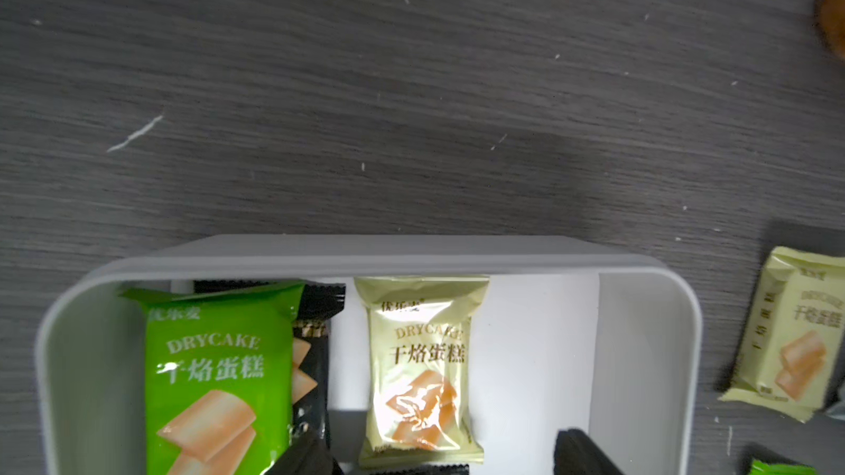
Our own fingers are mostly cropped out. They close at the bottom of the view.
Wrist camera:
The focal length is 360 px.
1. The pale yellow packet at pixel x=807, y=286 is how far from the camera? Round it.
About 7in.
2. I want to know the distance between the gripper fingertips and the storage box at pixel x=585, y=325. Round it.
About 4in.
3. How far is the green cookie packet at pixel x=219, y=338 from the end of the gripper fingers? Round it.
About 3in.
4. How far must I translate sideways so my jaws align with the pale yellow packet at pixel x=807, y=286? Round it.
7in to the right.
